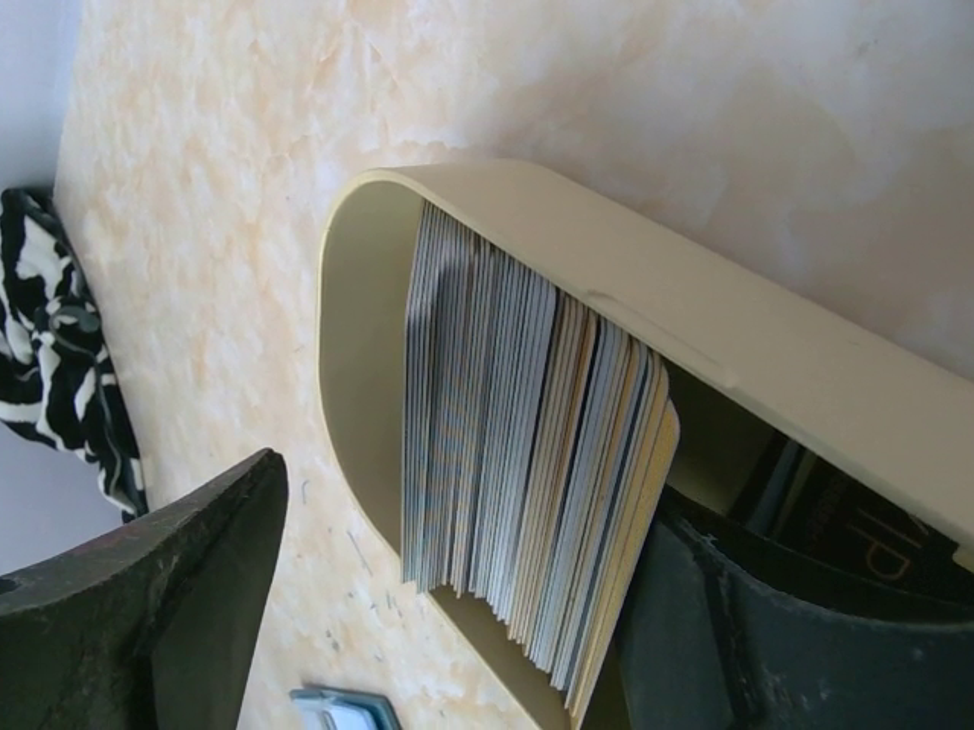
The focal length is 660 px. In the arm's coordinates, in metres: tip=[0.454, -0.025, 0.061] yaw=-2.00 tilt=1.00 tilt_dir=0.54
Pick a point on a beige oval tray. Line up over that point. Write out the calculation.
Beige oval tray: at (948, 449)
Going straight down, the gripper lands at: (443, 457)
Gap right in the picture: about 0.087 m
Gap up in the picture: about 0.035 m
Picture right, in the arm's axes = (cos(yaw), sin(yaw)) = (cos(-2.00), sin(-2.00)) = (-0.416, -0.909)
Picture up, in the arm's axes = (-sin(yaw), cos(yaw)) = (0.909, -0.416)
Move = gap right * picture right + gap up * picture up = 0.087 * (-0.416, -0.909) + 0.035 * (0.909, -0.416) = (-0.004, -0.094) m
Goal = tip + move = (0.454, -0.025) + (-0.004, -0.094) = (0.450, -0.119) m
Length of the move = sqrt((-0.004)^2 + (-0.094)^2) = 0.094 m
Lined up before the move (within 0.02 m)? 0.094 >= 0.02, so no
